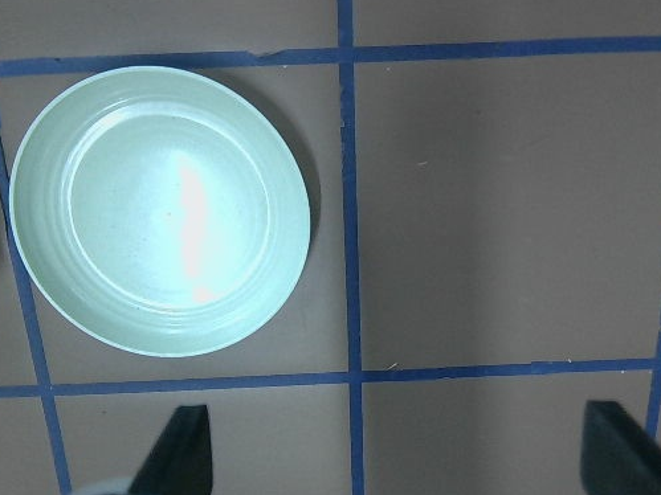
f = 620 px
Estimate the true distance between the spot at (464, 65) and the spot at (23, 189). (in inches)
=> 12.0
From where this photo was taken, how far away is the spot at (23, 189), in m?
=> 0.419
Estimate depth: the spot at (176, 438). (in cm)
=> 12.5
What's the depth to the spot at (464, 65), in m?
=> 0.415
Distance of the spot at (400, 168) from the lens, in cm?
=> 43.5
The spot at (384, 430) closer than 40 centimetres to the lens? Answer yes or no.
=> No.
